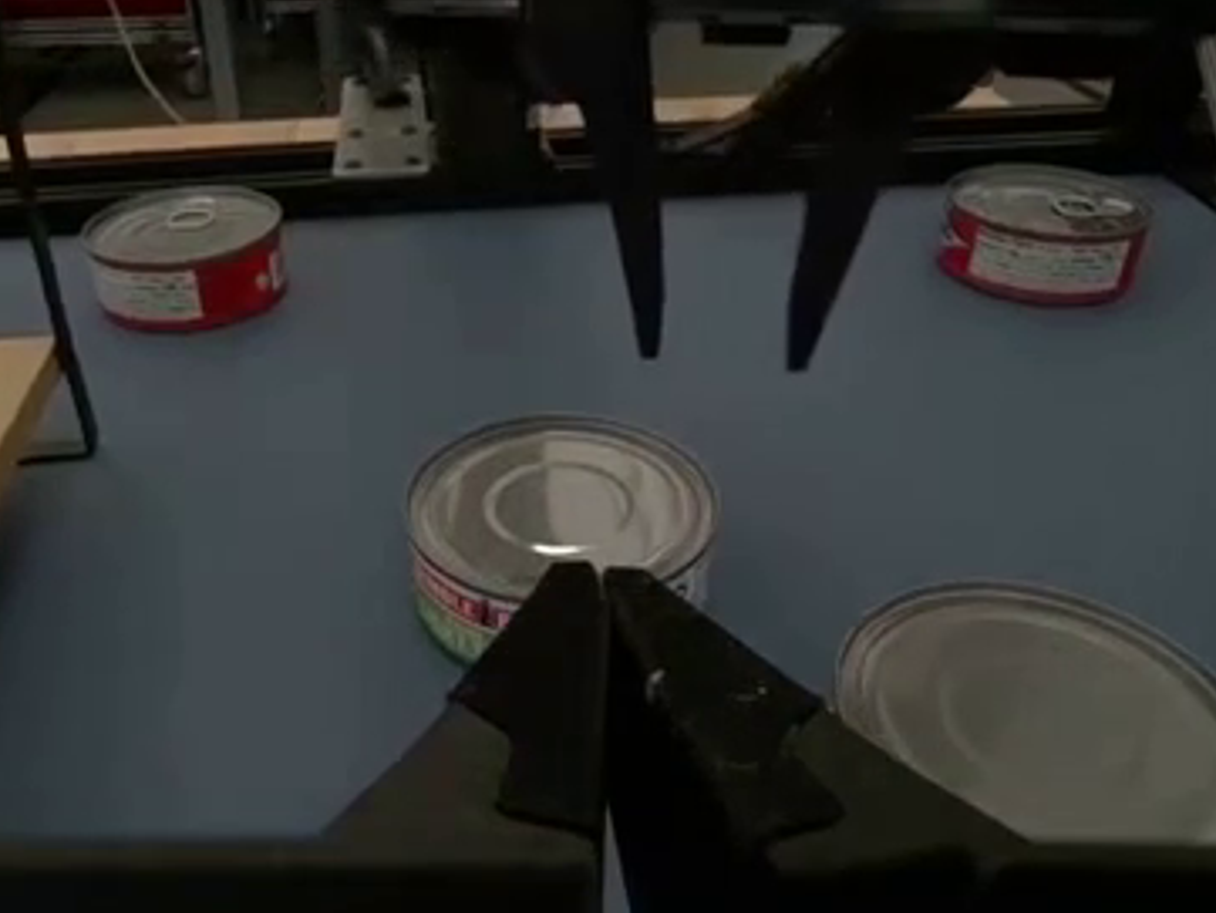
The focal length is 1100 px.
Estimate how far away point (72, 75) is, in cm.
342.8
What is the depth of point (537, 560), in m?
0.282
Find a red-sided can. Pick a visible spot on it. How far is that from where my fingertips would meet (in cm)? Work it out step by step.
Where the fingertips would meet: at (617, 625), depth: about 11.0 cm
Red-sided can: at (1042, 234), depth: about 44.8 cm
Forward = object depth - fingertip depth = 44.8 - 11.0 = 33.8 cm
Right of the fingertips: about 20.7 cm
Down from the fingertips: about -10.2 cm
Total distance = sqrt(forward^2 + right^2 + down^2) = sqrt(33.8^2 + 20.7^2 + (-10.2)^2) = 40.9 cm
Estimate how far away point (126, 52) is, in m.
3.199
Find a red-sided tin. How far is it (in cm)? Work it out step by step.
Pixel: (183, 244)
Edge pixels: (89, 259), (281, 259)
Size in pixels = 281 - 89 = 192 px
True size: about 7.8 cm
Depth = focal length * true size / size in pixels = 1100 * 7.8 / 192 = 44.7 cm
